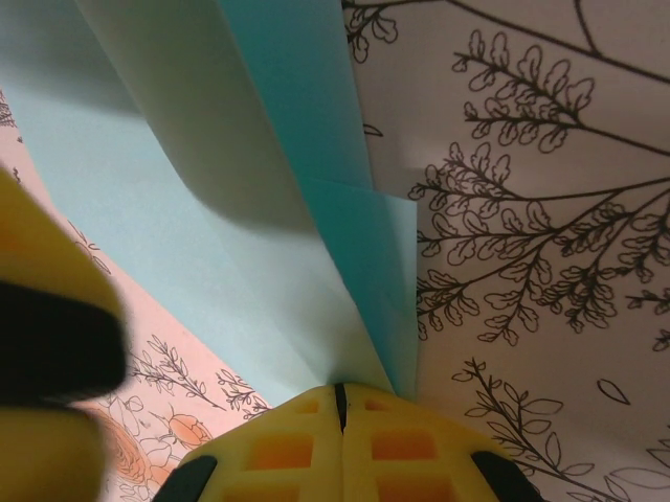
Q: How far is the surface at (633, 374) away from the sheet at pixel (210, 209)?
A: My estimate is 3.2 inches.
Q: Distance of the surface at (325, 450) relative to the surface at (628, 390)?
A: Estimated: 2.0 inches.
Q: Report the depth value at the surface at (325, 450).
A: Estimated at 2.5 inches.
Q: If I'm looking through this camera, how far away is the sheet at pixel (210, 209)?
A: It's roughly 3.4 inches from the lens.
Q: Could you estimate how far the surface at (633, 374) is from the camera?
A: The camera is 2.5 inches from the surface at (633, 374).
Q: Give me the depth of the surface at (73, 280).
A: I'd say 1.7 inches.
